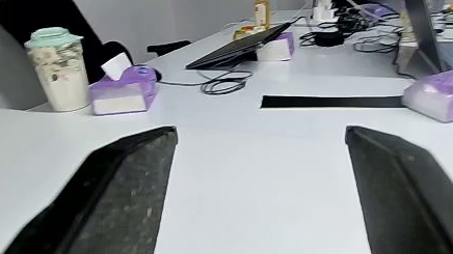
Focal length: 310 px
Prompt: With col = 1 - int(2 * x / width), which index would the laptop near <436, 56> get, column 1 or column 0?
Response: column 0

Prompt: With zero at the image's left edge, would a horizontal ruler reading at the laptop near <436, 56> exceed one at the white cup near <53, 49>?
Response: yes

